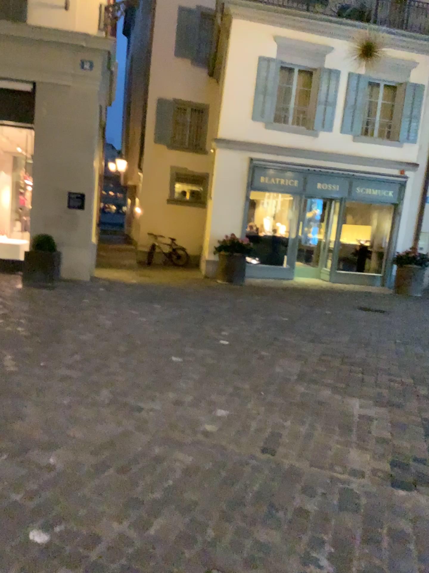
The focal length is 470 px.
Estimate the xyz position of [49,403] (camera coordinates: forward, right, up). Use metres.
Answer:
(3.07, -1.07, -0.79)

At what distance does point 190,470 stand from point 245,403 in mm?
1056

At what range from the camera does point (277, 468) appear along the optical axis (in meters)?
2.55

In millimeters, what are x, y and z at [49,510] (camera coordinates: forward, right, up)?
(1970, -683, -954)

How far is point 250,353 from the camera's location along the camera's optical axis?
4594mm

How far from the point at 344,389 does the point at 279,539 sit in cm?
208

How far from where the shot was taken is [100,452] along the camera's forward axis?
2498 mm

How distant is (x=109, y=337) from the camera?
4.69 m

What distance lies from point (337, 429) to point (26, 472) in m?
1.90

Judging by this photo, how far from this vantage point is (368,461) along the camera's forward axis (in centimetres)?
272

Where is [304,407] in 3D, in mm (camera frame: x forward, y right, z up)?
(3426, 652, -917)

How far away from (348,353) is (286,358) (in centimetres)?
78

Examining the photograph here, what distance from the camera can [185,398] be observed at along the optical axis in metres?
3.39

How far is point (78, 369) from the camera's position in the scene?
148 inches

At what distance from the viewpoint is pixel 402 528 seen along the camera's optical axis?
83.4 inches

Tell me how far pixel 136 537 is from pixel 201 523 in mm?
287

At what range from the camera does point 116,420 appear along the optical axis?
2.91 meters
